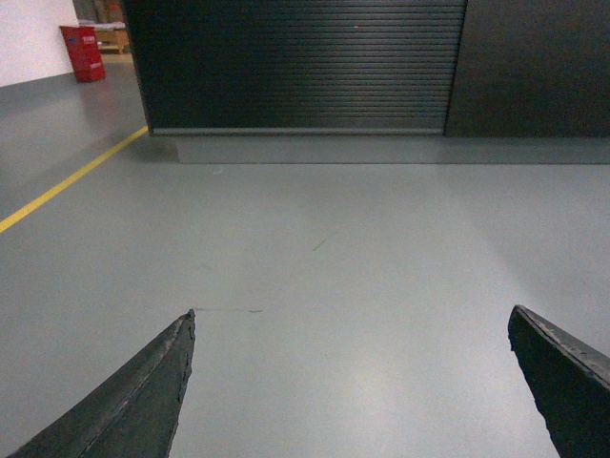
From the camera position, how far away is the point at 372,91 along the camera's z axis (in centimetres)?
163.2

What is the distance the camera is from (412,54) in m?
1.559

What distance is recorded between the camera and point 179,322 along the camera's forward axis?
0.301 feet

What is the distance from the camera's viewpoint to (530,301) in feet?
3.260

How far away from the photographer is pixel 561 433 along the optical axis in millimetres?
78

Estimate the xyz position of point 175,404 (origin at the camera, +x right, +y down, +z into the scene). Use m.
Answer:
(-0.032, 0.039, 0.089)

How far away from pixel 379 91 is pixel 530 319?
5.524ft

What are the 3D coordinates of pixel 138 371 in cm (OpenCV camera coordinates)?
(-3.5, 2.7, 7.7)

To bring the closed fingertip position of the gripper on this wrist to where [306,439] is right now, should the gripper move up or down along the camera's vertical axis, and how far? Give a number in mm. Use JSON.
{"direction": "down", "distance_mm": 341}

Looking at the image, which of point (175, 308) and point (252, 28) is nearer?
point (175, 308)

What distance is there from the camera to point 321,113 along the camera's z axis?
5.512ft

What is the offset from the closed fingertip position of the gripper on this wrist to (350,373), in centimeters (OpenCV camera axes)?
(6.9, 26.6, 70.4)

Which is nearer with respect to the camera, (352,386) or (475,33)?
(352,386)

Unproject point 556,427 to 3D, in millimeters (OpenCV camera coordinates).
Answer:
(50, 40, 79)

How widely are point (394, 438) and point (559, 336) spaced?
0.699m

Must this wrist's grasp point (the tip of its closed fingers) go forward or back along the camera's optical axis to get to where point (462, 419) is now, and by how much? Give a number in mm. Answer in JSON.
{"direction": "forward", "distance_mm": 612}

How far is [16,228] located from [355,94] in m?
1.394

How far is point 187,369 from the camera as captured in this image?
0.325 ft

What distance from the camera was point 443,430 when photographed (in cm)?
69.4

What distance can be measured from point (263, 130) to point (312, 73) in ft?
1.060

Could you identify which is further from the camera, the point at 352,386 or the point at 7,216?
the point at 7,216

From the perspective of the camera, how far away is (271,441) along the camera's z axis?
0.678 m

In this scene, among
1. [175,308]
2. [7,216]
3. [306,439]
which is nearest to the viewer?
[306,439]

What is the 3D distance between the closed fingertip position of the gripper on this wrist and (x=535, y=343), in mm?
44

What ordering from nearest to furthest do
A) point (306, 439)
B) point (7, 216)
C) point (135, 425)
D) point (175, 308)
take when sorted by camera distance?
point (135, 425) → point (306, 439) → point (175, 308) → point (7, 216)

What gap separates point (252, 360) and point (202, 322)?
0.179m

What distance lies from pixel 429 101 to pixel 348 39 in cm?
43.0
